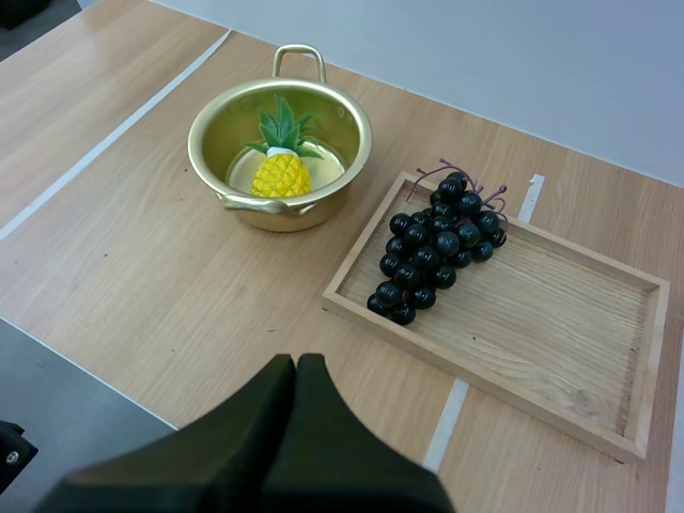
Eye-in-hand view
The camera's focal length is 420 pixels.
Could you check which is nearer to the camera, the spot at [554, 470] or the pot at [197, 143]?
The spot at [554, 470]
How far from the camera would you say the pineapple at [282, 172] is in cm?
37.2 centimeters
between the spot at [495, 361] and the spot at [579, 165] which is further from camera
The spot at [579, 165]
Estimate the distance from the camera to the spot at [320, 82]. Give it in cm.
41.3 centimeters
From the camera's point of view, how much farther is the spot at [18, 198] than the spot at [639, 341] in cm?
7.6 centimeters
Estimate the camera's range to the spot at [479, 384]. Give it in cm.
32.9 centimeters
